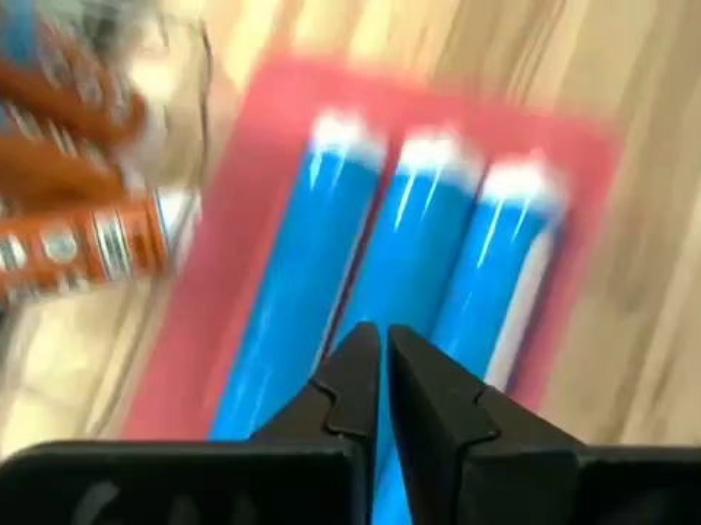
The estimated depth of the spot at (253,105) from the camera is 0.246 metres.
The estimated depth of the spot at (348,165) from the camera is 0.246 metres.
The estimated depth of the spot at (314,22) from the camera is 0.309 metres.
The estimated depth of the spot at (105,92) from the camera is 0.273 metres.
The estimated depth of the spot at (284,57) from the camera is 0.257 metres.
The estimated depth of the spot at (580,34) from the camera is 0.274 metres.
